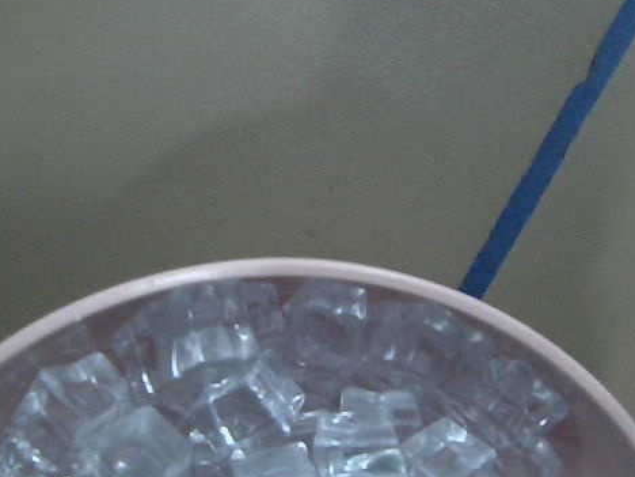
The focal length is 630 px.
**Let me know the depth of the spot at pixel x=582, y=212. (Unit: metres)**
About 0.231 metres.

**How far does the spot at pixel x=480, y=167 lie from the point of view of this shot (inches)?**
8.9 inches, roughly.

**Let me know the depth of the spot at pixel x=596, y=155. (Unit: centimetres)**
Somewhere near 22.8 centimetres.

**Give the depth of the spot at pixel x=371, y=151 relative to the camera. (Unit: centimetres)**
It's 22.3 centimetres away.

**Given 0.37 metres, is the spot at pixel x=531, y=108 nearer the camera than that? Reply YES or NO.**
YES

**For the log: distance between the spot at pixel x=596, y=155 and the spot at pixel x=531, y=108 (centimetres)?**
3.0 centimetres or so.

